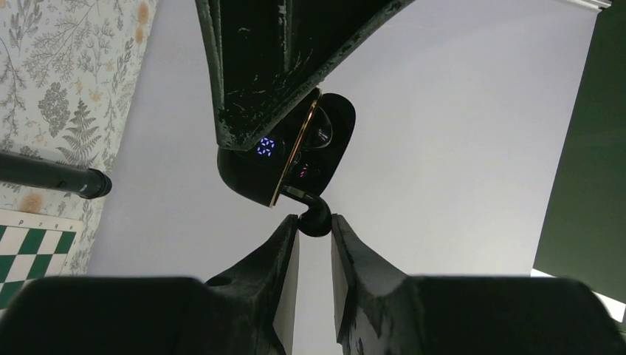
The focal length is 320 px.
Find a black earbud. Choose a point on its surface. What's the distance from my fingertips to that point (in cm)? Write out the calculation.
Where the fingertips would meet: pixel (314, 220), depth ≈ 14.9 cm
Black earbud: pixel (316, 218), depth ≈ 14.1 cm
Forward = object depth - fingertip depth = 14.1 - 14.9 = -0.8 cm
Right of the fingertips ≈ 0.1 cm
Down from the fingertips ≈ -0.2 cm
Distance = sqrt(forward^2 + right^2 + down^2) = sqrt((-0.8)^2 + 0.1^2 + (-0.2)^2) = 0.8 cm
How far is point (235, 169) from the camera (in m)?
0.128
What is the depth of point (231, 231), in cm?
64.7
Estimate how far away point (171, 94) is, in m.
0.639
